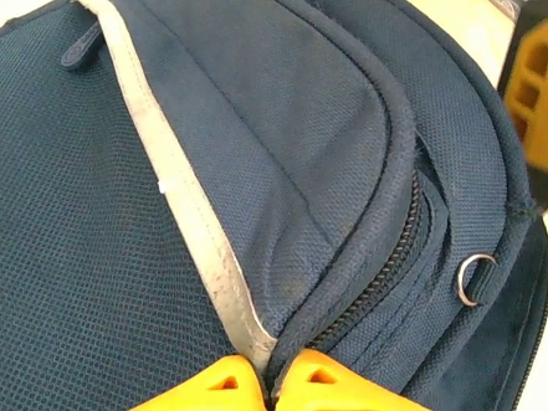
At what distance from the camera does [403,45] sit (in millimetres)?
138

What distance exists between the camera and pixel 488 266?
0.386ft

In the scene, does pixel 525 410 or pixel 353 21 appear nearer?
pixel 353 21

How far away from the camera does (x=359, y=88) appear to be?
120mm

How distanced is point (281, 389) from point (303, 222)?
0.04 meters

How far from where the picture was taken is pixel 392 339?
0.360 ft

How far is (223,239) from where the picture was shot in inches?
4.10

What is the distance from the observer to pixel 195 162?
0.12m

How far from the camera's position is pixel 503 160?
12.5cm

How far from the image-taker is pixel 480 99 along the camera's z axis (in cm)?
12.9

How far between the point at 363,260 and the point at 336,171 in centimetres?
2.1

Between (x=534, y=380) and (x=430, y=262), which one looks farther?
(x=534, y=380)

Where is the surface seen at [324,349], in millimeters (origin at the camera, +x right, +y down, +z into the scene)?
(10, 29, 99)

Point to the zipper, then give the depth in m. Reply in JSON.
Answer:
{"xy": [389, 271], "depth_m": 0.106}

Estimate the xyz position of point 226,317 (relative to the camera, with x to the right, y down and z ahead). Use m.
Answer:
(-0.009, 0.022, 0.095)

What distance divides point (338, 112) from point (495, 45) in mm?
312

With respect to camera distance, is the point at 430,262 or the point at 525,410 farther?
the point at 525,410

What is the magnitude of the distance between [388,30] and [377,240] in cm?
7.3
